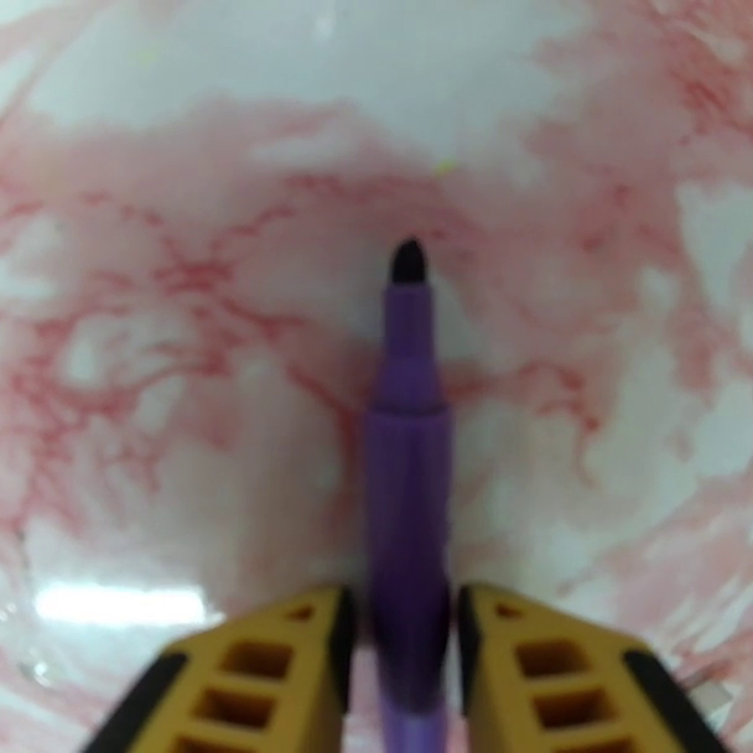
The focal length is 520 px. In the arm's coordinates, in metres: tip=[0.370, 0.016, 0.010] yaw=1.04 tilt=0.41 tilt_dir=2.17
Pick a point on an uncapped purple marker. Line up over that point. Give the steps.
Uncapped purple marker: pixel (409, 472)
Spot straight below the gripper: (421, 613)
Offset right in the picture ≈ -0.004 m
Offset up in the picture ≈ 0.032 m
Picture right, in the arm's axes = (cos(yaw), sin(yaw)) = (cos(1.04), sin(1.04)) = (0.506, 0.862)
Picture up, in the arm's axes = (-sin(yaw), cos(yaw)) = (-0.862, 0.506)
Move = offset right × picture right + offset up × picture up = -0.004 × (0.506, 0.862) + 0.032 × (-0.862, 0.506) = (-0.030, 0.013) m
Goal = tip + move = (0.370, 0.016) + (-0.030, 0.013) = (0.340, 0.029) m
Length of the move = √((-0.030)² + 0.013²) = 0.033 m
Lined up before the move (within 0.02 m)? 0.033 ≥ 0.02, so no
